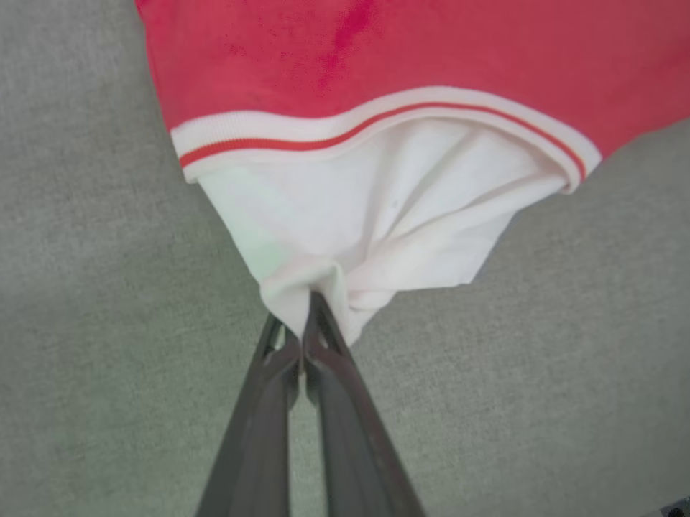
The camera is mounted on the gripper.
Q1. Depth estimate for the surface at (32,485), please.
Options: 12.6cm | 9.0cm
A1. 12.6cm

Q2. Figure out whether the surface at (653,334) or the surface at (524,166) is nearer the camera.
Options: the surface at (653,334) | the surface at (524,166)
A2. the surface at (524,166)

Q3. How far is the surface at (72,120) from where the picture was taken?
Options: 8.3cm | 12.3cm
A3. 12.3cm

